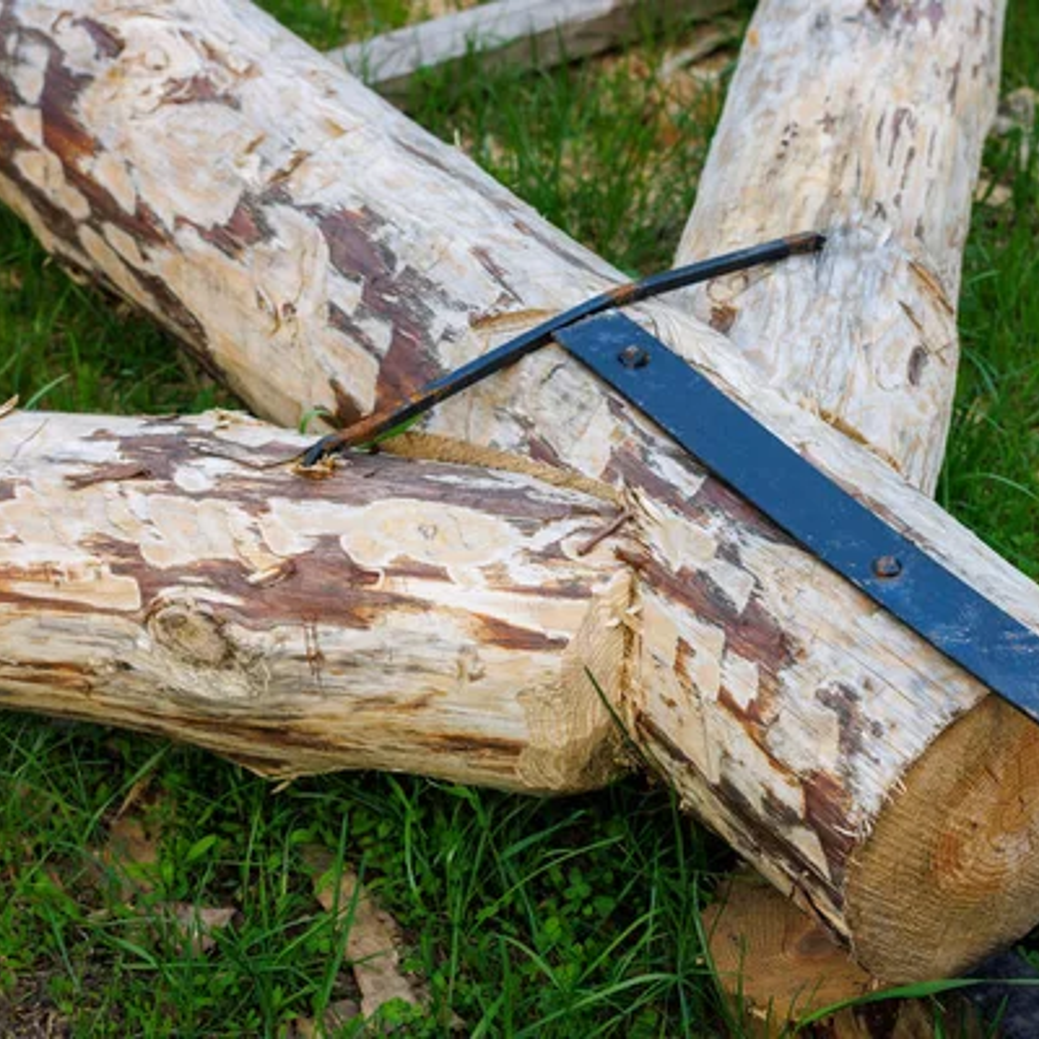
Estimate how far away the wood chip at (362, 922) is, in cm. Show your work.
Endpoints: (311, 844), (376, 1015)
True size ≈ 26.0 cm
Size in the image = √((376 − 311)² + (1015 − 844)²) = 183 px
Focal length ≈ 1830 px
Depth = focal length × true size ÷ size in the image = 1830 × 26.0 ÷ 183 = 260.0 cm
